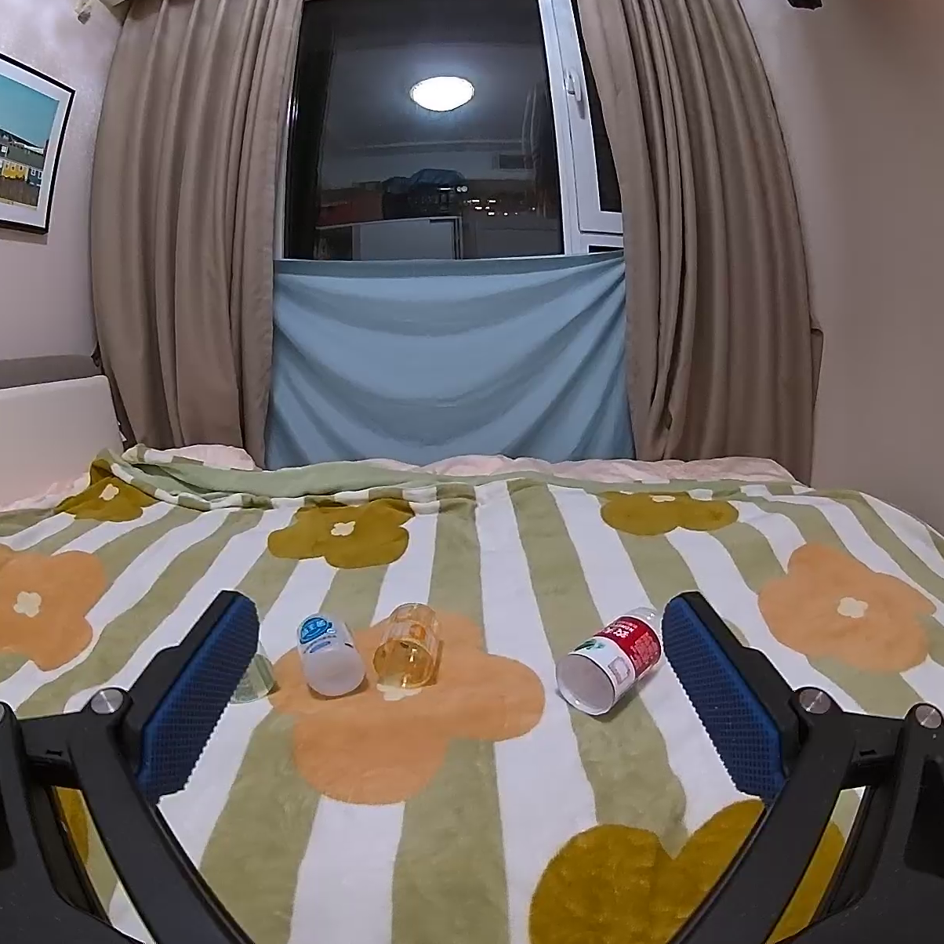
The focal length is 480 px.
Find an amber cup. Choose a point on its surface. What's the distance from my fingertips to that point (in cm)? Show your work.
Where the fingertips would meet: pixel (461, 591), depth ≈ 12.9 cm
Amber cup: pixel (406, 656), depth ≈ 43.1 cm
Forward = object depth - fingertip depth = 43.1 - 12.9 = 30.2 cm
Right of the fingertips ≈ -5.0 cm
Down from the fingertips ≈ 15.2 cm
Total distance = sqrt(forward^2 + right^2 + down^2) = sqrt(30.2^2 + (-5.0)^2 + 15.2^2) = 34.2 cm
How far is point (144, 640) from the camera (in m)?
0.45
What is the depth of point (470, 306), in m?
1.29
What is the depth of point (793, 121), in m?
0.86
